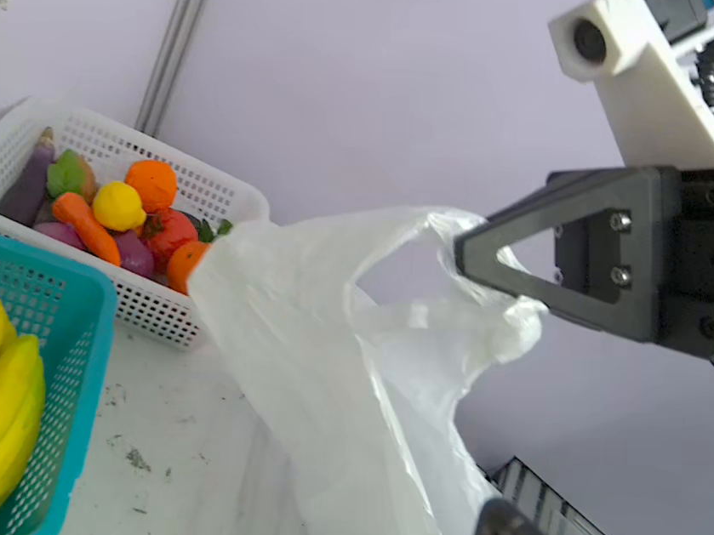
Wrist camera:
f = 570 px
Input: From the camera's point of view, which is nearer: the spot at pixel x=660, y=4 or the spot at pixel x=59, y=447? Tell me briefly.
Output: The spot at pixel x=660, y=4.
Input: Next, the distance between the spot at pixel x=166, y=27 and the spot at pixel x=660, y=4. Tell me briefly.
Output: Roughly 74.2 centimeters.
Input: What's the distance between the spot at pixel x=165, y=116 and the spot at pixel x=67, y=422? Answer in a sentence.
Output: It comes to 60.8 centimeters.
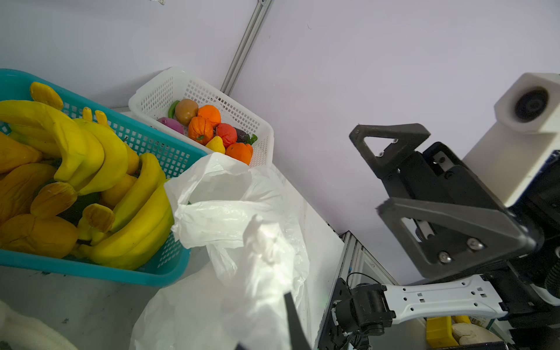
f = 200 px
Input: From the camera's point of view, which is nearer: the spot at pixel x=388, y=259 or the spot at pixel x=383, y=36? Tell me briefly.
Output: The spot at pixel x=383, y=36.
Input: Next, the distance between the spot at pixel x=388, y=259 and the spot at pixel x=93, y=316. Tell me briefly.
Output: Roughly 83.2 centimeters.
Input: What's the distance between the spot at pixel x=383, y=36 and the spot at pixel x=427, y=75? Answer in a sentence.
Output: It comes to 14.8 centimeters.
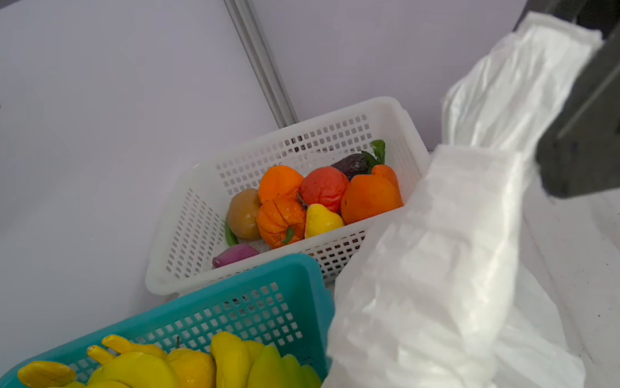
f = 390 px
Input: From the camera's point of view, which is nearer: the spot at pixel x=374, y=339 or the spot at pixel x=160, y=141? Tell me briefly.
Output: The spot at pixel x=374, y=339.
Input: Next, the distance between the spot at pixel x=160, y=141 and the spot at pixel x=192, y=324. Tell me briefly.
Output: Roughly 28.9 centimeters.
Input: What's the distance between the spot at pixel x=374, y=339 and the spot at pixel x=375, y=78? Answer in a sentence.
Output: It comes to 64.7 centimeters.
